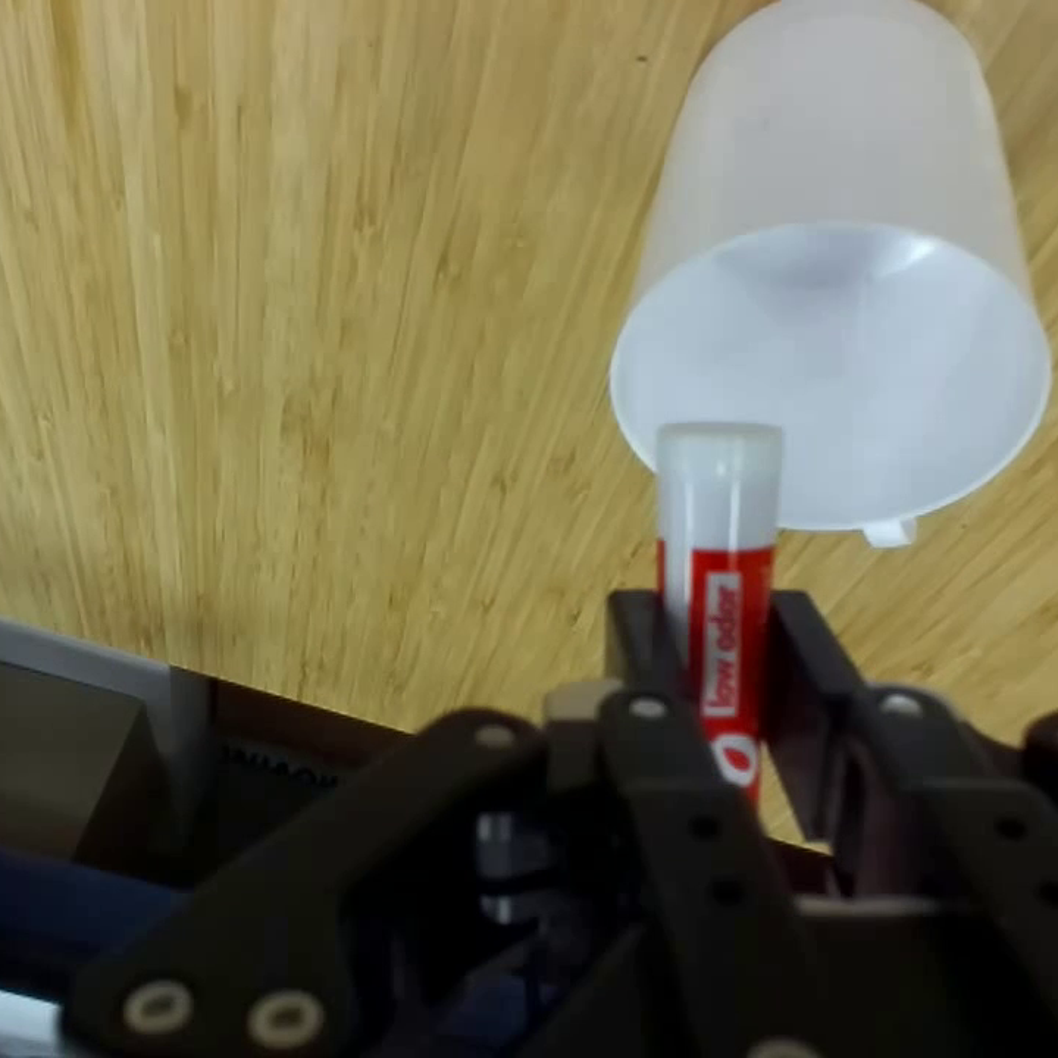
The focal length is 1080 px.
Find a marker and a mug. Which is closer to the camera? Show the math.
Marker: pixel (720, 588), depth: about 15.6 cm
Mug: pixel (830, 147), depth: about 18.1 cm
Comparison: 15.6 < 18.1
Closer: marker
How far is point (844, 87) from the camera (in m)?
0.196
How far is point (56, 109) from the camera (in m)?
0.276
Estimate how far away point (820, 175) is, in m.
0.176
